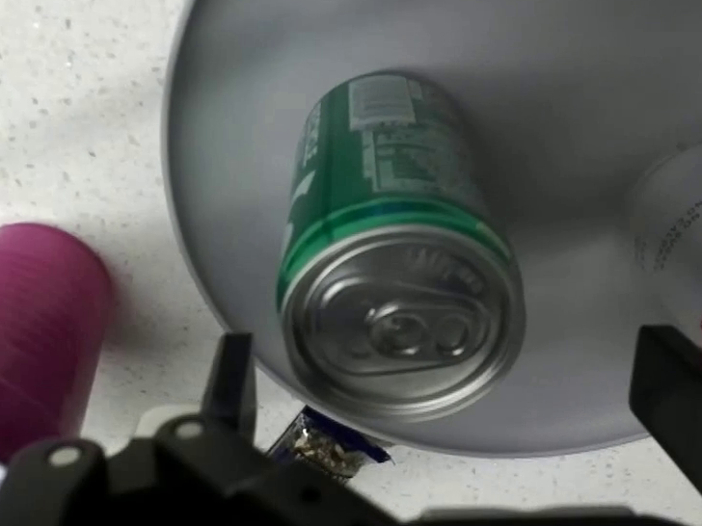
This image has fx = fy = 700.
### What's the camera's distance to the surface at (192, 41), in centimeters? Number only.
21

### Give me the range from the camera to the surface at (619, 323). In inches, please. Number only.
11

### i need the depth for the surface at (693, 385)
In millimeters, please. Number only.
136

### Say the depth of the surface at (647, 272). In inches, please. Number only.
10

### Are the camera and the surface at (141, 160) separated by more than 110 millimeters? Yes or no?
yes

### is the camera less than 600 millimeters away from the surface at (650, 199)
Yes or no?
yes

